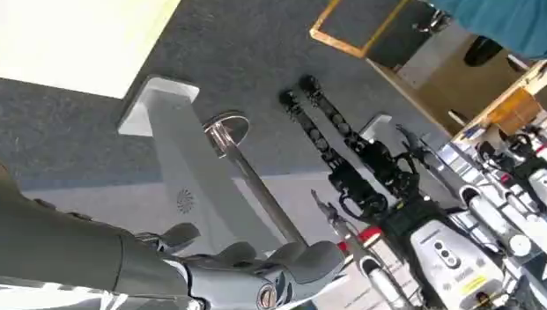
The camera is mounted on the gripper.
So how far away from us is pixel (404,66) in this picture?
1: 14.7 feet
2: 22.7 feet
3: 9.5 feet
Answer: 3
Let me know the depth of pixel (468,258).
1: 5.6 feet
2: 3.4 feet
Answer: 1
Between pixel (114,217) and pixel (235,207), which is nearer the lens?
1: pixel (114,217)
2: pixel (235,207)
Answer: 2
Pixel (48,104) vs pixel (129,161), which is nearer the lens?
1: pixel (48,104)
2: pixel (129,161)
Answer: 1
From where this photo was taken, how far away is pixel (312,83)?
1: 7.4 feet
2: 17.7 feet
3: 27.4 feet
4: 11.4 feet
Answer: 1
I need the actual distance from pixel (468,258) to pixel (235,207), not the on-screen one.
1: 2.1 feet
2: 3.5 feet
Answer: 2
